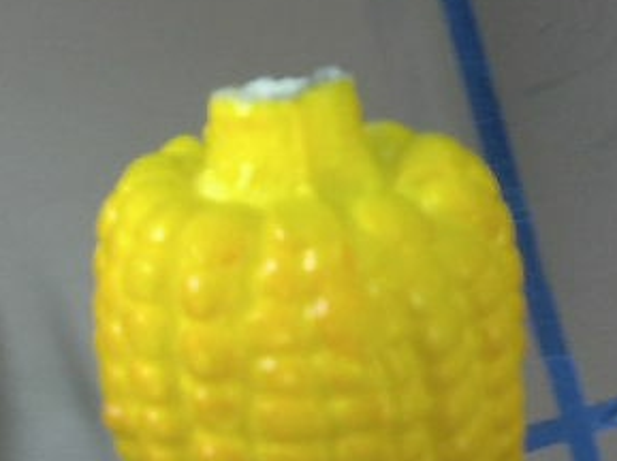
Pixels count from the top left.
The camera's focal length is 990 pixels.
* **point (370, 82) observed depth:** 0.335 m
* **direct distance point (483, 402)–point (370, 82):** 0.242 m
* **distance point (423, 376) to point (556, 376):** 0.279 m
* **point (423, 376) vs point (556, 376) nearer:** point (423, 376)
* **depth order point (468, 1) vs point (483, 402) - farther:** point (468, 1)
